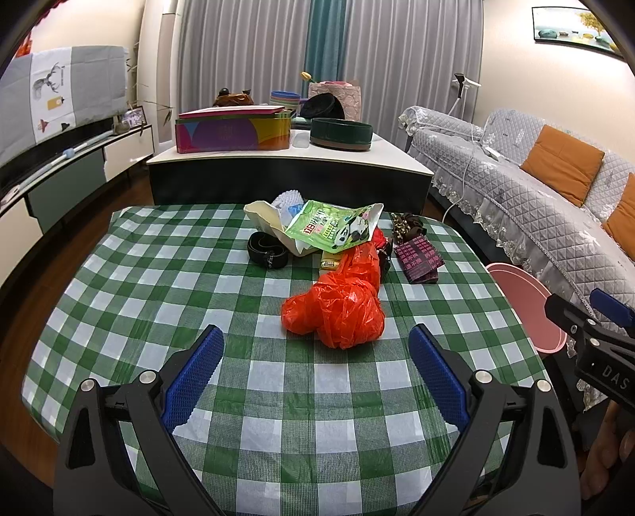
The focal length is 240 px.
farther object (pixel (287,428) | the checked tablecloth at (159,286)) = the checked tablecloth at (159,286)
viewer distance to the orange plastic bag at (337,306) = 19.7 centimetres
far object the green snack packet at (337,228) vs pixel (430,196) = pixel (430,196)
camera-to-pixel (509,325) distance = 25.8 centimetres
straight-line distance pixel (180,141) to pixel (509,325) = 66.4 centimetres
measured depth of pixel (203,76) = 159.9 centimetres
depth reading for pixel (196,189) = 43.1 centimetres
sensor-to-pixel (214,277) distance = 29.2 centimetres
